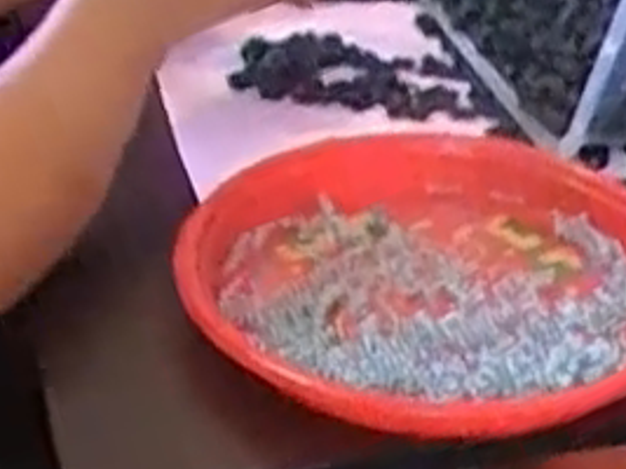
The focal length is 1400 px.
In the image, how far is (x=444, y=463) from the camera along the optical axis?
0.617 meters

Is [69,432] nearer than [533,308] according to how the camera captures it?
Yes

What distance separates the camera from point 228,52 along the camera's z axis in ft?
3.177

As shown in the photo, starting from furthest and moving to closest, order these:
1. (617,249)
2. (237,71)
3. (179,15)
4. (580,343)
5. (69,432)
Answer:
(237,71)
(179,15)
(617,249)
(580,343)
(69,432)

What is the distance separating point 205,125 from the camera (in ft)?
3.034

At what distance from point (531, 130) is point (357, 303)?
0.686 ft

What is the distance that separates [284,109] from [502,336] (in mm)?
315

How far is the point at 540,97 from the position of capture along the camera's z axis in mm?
851

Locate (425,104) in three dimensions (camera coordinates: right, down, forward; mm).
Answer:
(73, -84, 912)

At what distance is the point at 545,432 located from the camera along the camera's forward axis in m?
0.603

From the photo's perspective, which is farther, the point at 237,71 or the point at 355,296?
the point at 237,71

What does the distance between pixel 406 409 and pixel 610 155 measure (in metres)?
0.279

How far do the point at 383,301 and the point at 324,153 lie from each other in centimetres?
11.0

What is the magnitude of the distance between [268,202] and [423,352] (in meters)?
0.144

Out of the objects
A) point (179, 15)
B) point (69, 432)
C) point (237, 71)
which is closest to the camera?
point (69, 432)

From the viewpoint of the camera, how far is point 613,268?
0.703m

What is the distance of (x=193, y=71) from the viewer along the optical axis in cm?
99.2

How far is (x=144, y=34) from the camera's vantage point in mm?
897

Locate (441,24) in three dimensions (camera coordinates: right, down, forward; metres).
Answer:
(0.091, -0.148, 0.991)

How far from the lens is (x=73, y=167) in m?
0.656

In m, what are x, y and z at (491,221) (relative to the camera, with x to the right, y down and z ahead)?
(0.097, -0.007, 0.761)

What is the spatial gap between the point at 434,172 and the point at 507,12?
0.676ft

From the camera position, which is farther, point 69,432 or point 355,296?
point 355,296
